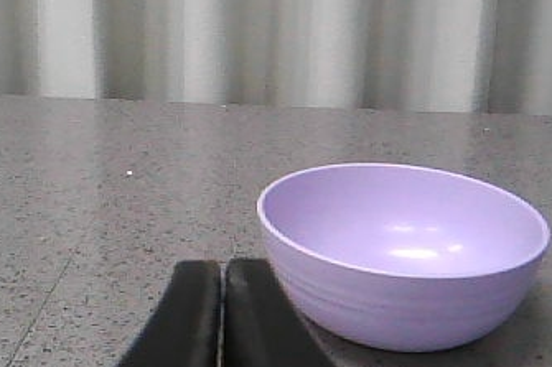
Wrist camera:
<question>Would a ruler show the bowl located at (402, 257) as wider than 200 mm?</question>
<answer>No</answer>
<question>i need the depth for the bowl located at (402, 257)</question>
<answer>Approx. 436 mm</answer>
